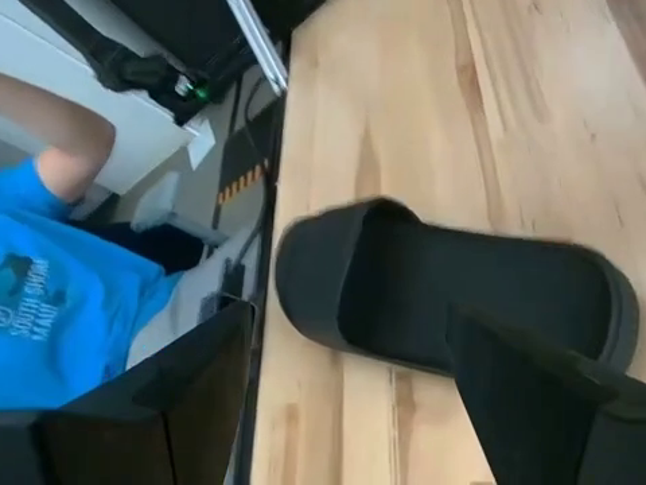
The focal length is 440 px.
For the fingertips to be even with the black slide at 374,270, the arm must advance 162 mm.
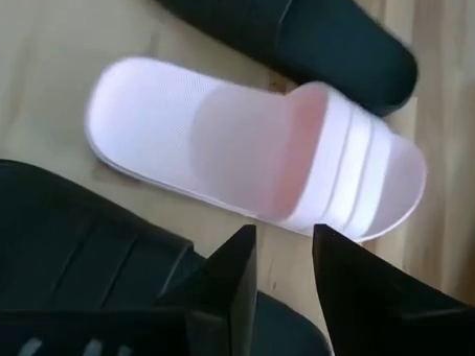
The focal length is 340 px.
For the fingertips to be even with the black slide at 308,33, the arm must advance 173 mm.
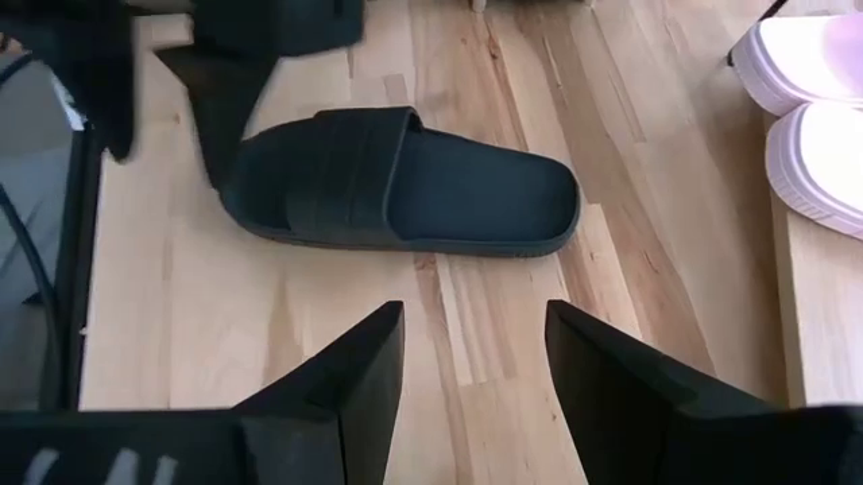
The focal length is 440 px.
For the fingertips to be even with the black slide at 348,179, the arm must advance 162 mm.
